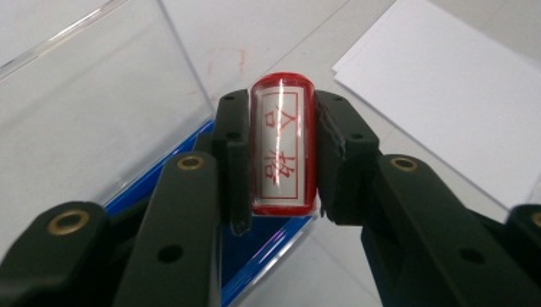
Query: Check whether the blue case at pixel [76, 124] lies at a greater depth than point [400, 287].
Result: Yes
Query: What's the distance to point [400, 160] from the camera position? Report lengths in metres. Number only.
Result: 0.083
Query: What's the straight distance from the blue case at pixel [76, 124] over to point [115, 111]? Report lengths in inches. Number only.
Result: 1.0
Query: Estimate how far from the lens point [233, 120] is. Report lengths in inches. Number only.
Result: 3.7
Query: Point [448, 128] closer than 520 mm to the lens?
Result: Yes
